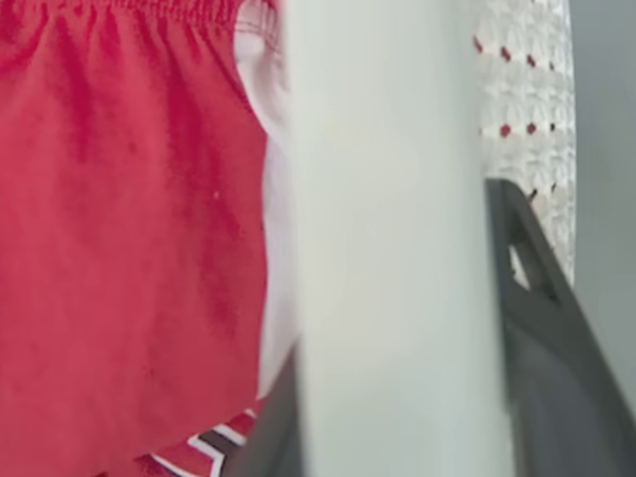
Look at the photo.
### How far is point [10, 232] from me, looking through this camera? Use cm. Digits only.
15.4

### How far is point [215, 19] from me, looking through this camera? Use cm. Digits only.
16.2

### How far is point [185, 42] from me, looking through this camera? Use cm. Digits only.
16.0

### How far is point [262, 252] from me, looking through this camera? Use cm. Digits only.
15.4

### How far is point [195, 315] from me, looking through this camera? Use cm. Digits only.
15.4

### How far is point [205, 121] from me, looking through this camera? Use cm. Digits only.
15.7

